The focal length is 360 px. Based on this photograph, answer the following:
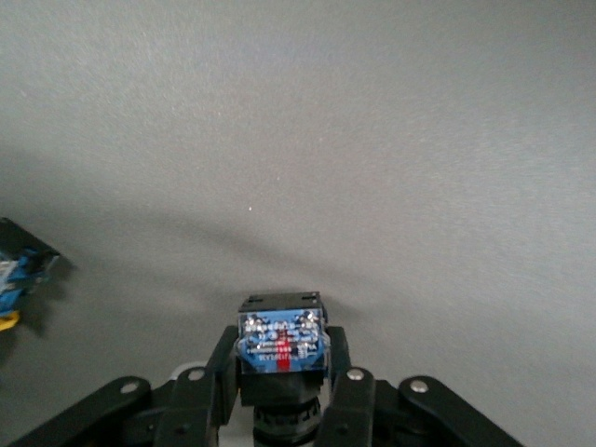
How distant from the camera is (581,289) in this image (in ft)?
0.579

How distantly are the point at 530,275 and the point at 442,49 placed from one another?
0.117 m

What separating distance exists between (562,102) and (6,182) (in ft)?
0.890

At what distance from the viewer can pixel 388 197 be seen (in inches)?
6.85

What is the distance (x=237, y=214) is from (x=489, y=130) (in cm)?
12.8

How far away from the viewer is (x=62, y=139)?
0.566 ft

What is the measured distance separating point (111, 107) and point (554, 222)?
0.728ft

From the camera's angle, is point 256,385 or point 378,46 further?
point 378,46

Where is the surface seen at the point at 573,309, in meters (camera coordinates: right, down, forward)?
(0.135, 0.042, 0.177)

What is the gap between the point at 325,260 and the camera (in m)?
0.176

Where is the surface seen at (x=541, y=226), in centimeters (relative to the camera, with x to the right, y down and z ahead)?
(11.8, 0.1, 17.5)

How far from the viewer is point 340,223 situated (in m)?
0.175

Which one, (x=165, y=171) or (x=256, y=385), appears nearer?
(x=256, y=385)

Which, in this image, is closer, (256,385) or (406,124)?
(256,385)

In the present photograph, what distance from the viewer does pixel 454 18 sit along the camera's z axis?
6.64 inches

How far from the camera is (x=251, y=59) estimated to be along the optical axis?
17.0cm

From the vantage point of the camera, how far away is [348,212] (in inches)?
6.86

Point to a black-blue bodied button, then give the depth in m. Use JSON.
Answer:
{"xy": [279, 338], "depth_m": 0.138}
